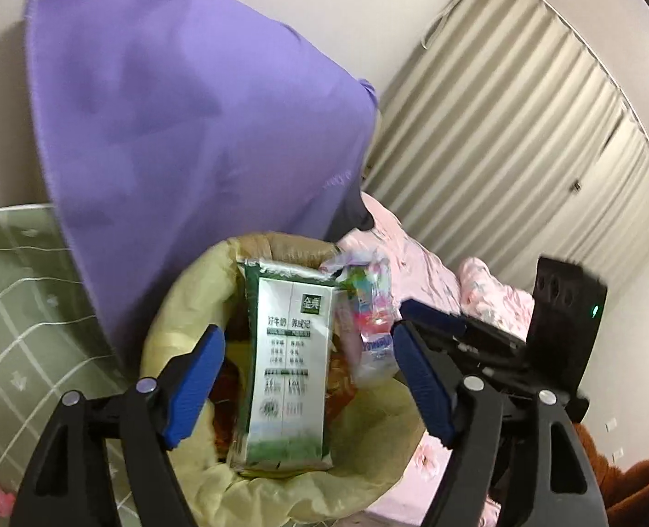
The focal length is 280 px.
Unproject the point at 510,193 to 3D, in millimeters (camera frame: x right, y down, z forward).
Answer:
(1335, -489, 1656)

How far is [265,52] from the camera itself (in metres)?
0.228

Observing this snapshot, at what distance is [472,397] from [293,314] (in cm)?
13.7

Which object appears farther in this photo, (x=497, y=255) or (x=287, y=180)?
(x=497, y=255)

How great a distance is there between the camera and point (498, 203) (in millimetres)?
1732

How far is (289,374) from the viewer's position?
0.174 metres

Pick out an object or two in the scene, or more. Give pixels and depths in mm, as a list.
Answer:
- large purple pillow (200, 149): 192 mm
- yellow bag (274, 494): 121 mm

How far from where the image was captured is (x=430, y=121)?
1.639m

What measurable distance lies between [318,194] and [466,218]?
165.9 cm

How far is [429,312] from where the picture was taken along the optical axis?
21.8 centimetres

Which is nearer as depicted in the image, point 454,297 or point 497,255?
point 454,297

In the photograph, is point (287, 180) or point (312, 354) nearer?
point (312, 354)

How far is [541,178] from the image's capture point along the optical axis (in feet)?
4.946

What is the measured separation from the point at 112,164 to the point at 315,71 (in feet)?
1.055

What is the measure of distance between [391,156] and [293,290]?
1.918m

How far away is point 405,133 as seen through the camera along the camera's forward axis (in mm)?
1753

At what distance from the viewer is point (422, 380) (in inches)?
3.42

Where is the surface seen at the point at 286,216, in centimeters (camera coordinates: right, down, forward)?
(-6.3, -7.8, 46.1)
